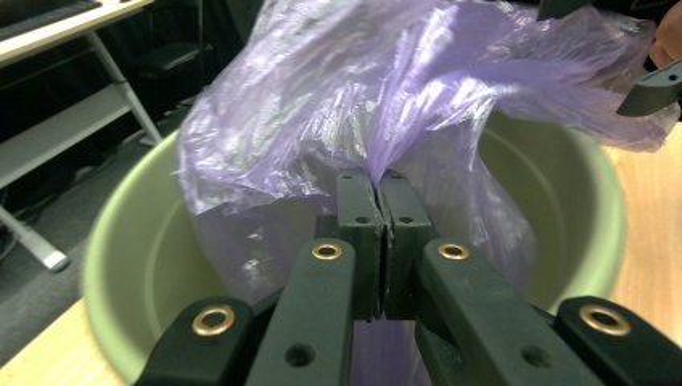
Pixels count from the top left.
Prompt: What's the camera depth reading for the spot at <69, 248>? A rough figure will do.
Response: The spot at <69, 248> appears at a camera distance of 145 cm.

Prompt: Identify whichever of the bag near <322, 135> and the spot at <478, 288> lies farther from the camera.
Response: Of the bag near <322, 135> and the spot at <478, 288>, the more distant from the viewpoint is the bag near <322, 135>.

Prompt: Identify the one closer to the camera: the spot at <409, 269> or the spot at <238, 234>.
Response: Between the spot at <238, 234> and the spot at <409, 269>, the nearer to the camera turns out to be the spot at <409, 269>.

